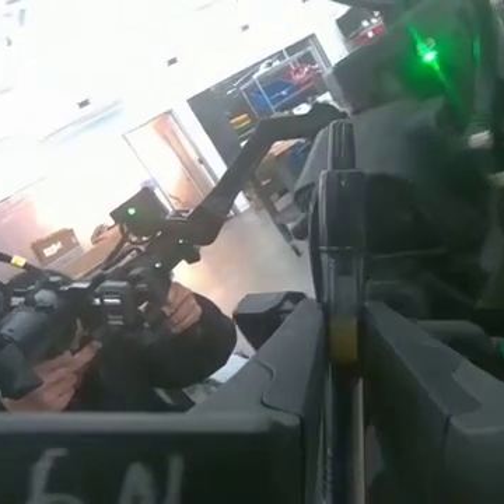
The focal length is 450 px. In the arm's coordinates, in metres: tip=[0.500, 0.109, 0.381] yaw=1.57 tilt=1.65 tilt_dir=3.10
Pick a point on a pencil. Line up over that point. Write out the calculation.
Pencil: pixel (342, 303)
Going straight down, the gripper lands at: (345, 327)
Gap right in the picture ≈ 0.003 m
Gap up in the picture ≈ -0.010 m (as if seen from straight overhead; perspective puts the point's pixel above the landing spot)
Picture right, in the arm's axes = (cos(yaw), sin(yaw)) = (cos(1.57), sin(1.57)) = (0.001, 1.000)
Picture up, in the arm's axes = (-sin(yaw), cos(yaw)) = (-1.000, 0.001)
Move = gap right × picture right + gap up × picture up = 0.003 × (0.001, 1.000) + (-0.010) × (-1.000, 0.001) = (0.010, 0.003) m
Goal = tip + move = (0.500, 0.109) + (0.010, 0.003) = (0.510, 0.112) m
Length of the move = √(0.010² + 0.003²) = 0.010 m
Lined up already (within 0.02 m)? 0.010 < 0.02, so yes
